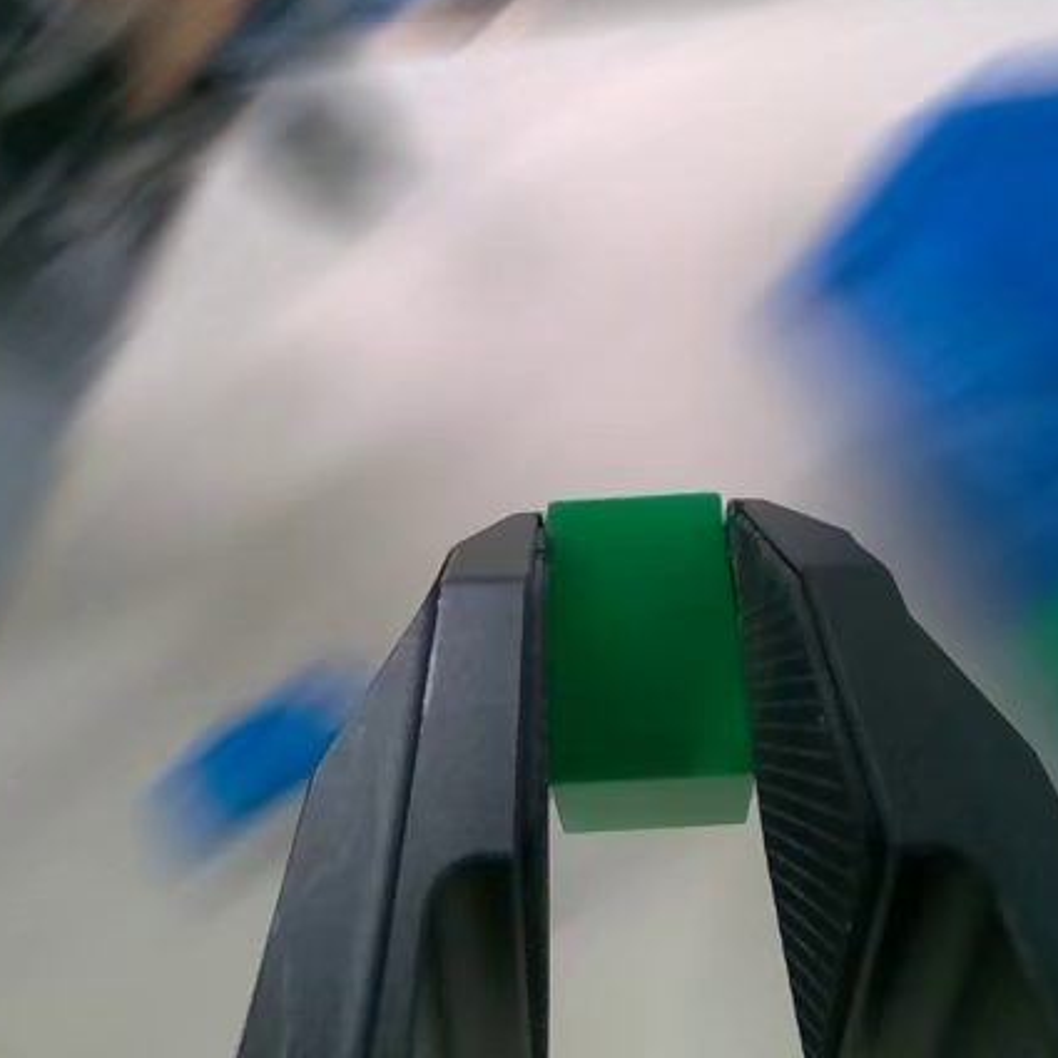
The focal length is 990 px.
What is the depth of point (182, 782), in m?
0.183
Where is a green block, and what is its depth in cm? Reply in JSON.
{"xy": [643, 655], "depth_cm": 9.0}
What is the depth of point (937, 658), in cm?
6.8
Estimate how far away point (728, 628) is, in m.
0.091
